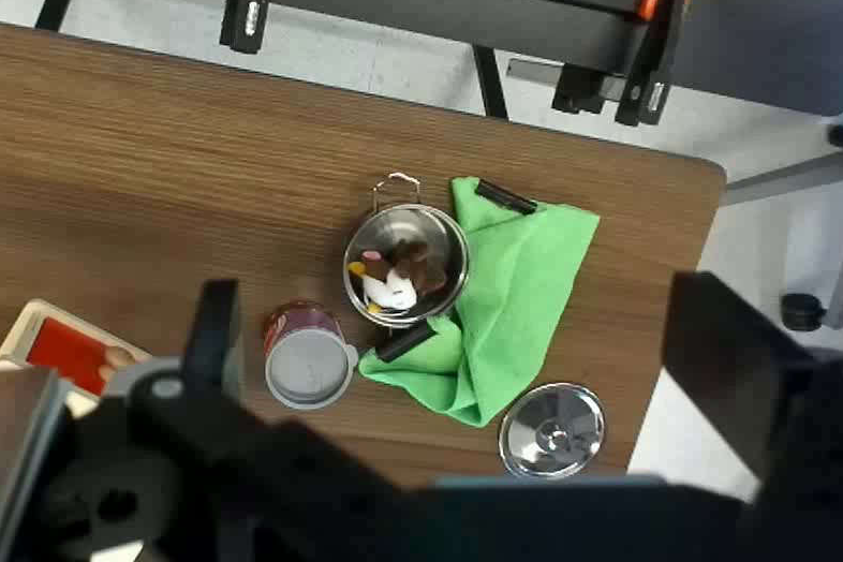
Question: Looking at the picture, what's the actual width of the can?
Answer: roughly 7.0 cm

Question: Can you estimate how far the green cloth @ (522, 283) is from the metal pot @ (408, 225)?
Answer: They're about 11.0 cm apart.

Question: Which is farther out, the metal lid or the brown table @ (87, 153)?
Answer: That would be the metal lid.

